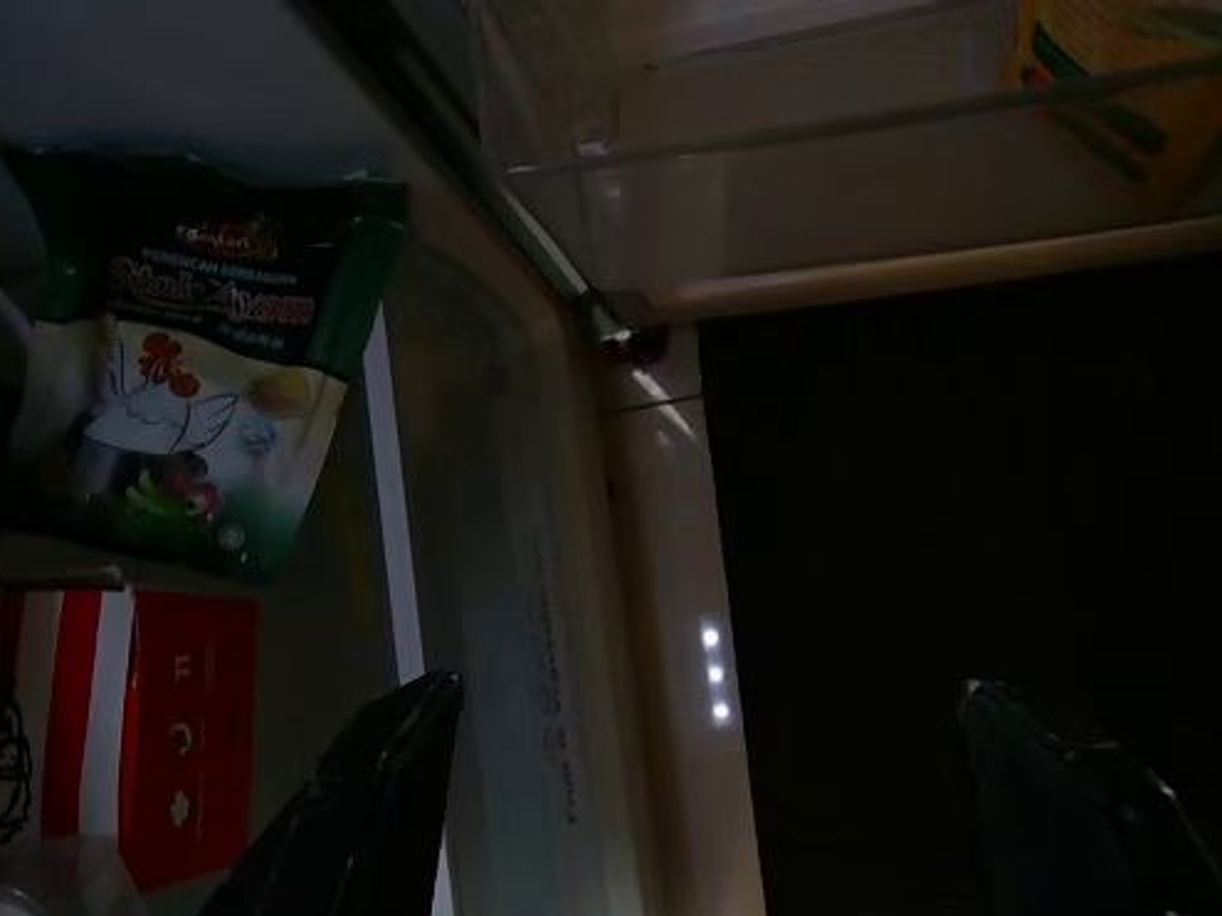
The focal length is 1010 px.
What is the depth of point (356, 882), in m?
0.077
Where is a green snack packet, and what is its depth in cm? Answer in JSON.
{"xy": [201, 361], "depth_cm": 40.3}
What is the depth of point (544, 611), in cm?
59.5
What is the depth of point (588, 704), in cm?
61.2
